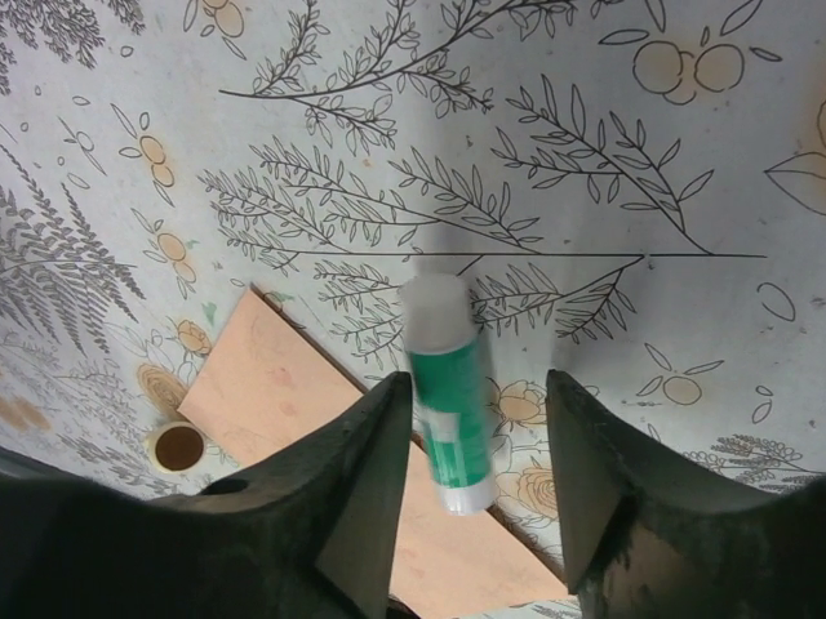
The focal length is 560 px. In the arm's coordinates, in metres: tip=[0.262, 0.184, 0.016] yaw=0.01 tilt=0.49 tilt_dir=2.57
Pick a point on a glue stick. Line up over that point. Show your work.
Glue stick: at (439, 332)
Spot straight below the gripper: (477, 384)
Gap right in the picture ≈ -0.010 m
Gap up in the picture ≈ 0.014 m
Picture right, in the arm's axes = (cos(yaw), sin(yaw)) = (cos(0.01), sin(0.01)) = (1.000, 0.010)
Picture up, in the arm's axes = (-sin(yaw), cos(yaw)) = (-0.010, 1.000)
Move = gap right × picture right + gap up × picture up = -0.010 × (1.000, 0.010) + 0.014 × (-0.010, 1.000) = (-0.010, 0.014) m
New position = tip + move = (0.262, 0.184) + (-0.010, 0.014) = (0.252, 0.198) m
Distance to move = √((-0.010)² + 0.014²) = 0.017 m
Lined up before moving (within 0.02 m)? 0.017 < 0.02, so yes
